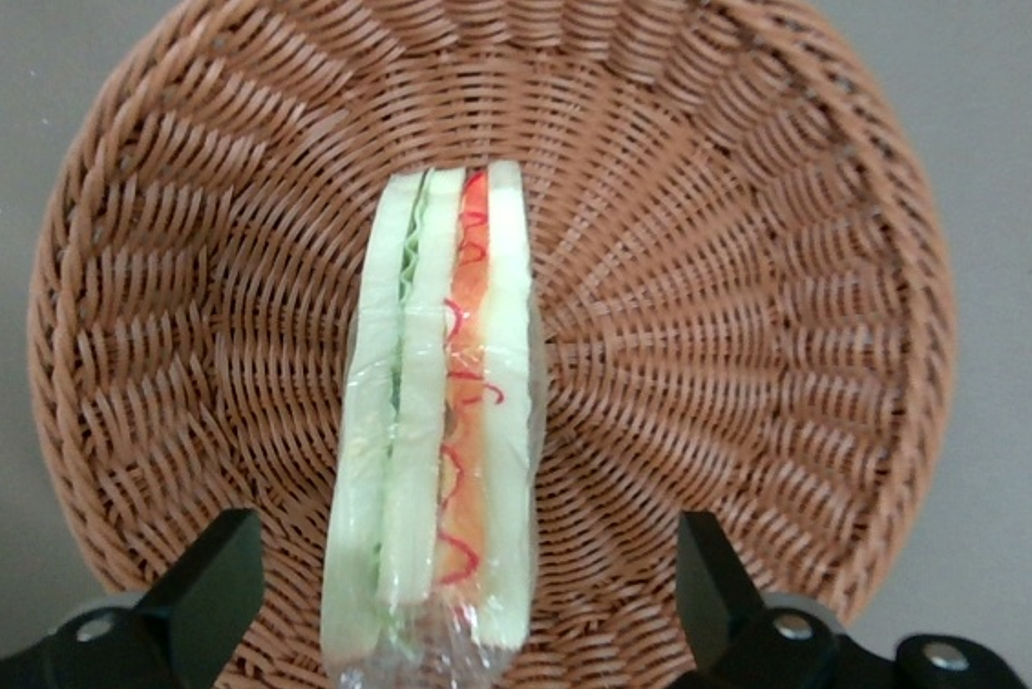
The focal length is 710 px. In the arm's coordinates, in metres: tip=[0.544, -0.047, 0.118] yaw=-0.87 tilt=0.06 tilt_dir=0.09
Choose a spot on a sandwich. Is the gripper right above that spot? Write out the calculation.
Sandwich: pixel (441, 452)
Where the gripper would land: (475, 514)
Offset right in the image ~ -0.008 m
Offset up in the image ~ 0.012 m
Image right, in the arm's axes = (cos(yaw), sin(yaw)) = (cos(-0.87), sin(-0.87)) = (0.645, -0.764)
Image up, in the arm's axes = (-sin(yaw), cos(yaw)) = (0.764, 0.645)
Move = offset right * image right + offset up * image up = -0.008 * (0.645, -0.764) + 0.012 * (0.764, 0.645) = (0.004, 0.014) m
Goal = tip + move = (0.544, -0.047) + (0.004, 0.014) = (0.548, -0.033) m
Distance to move = sqrt(0.004**2 + 0.014**2) = 0.015 m
Lined up (within 0.02 m)? 0.015 < 0.02, so yes
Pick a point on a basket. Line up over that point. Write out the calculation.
Basket: pixel (724, 212)
Where the gripper would land: (475, 514)
Offset right in the image ~ 0.089 m
Offset up in the image ~ 0.070 m
Image right, in the arm's axes = (cos(yaw), sin(yaw)) = (cos(-0.87), sin(-0.87)) = (0.645, -0.764)
Image up, in the arm's axes = (-sin(yaw), cos(yaw)) = (0.764, 0.645)
Move = offset right * image right + offset up * image up = 0.089 * (0.645, -0.764) + 0.070 * (0.764, 0.645) = (0.111, -0.023) m
Goal = tip + move = (0.544, -0.047) + (0.111, -0.023) = (0.655, -0.070) m
Distance to move = sqrt(0.111**2 + (-0.023)**2) = 0.113 m
Lined up before the move (within 0.02 m)? 0.113 >= 0.02, so no
